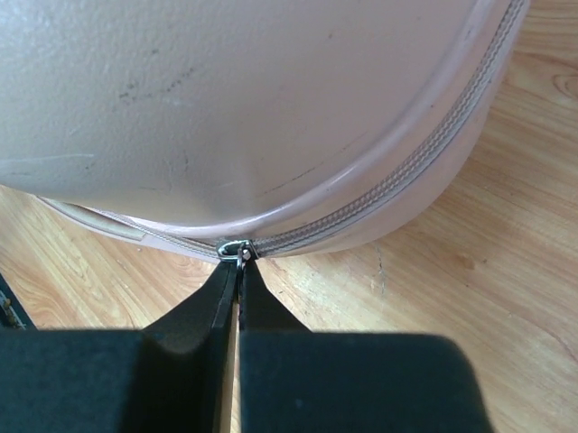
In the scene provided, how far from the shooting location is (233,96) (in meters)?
0.073

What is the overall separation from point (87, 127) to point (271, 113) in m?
0.036

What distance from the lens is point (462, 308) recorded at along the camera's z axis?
203 millimetres

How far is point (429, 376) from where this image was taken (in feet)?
0.105

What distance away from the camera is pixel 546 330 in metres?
0.187

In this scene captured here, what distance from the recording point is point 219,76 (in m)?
0.069

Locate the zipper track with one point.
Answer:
(417, 171)

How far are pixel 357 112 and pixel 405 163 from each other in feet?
0.092

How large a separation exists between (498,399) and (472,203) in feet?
0.310

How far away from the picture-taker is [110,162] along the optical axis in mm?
80

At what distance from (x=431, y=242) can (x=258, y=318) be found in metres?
0.153

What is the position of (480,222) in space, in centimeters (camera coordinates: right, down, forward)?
(9.6, 0.3, 20.4)

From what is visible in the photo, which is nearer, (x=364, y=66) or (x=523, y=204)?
(x=364, y=66)

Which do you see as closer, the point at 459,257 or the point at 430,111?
the point at 430,111

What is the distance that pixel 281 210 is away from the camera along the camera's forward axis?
110 mm

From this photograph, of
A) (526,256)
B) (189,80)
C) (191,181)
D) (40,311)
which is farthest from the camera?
(40,311)

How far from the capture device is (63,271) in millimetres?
350

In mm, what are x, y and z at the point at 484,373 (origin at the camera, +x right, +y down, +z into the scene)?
(94, 75, 195)
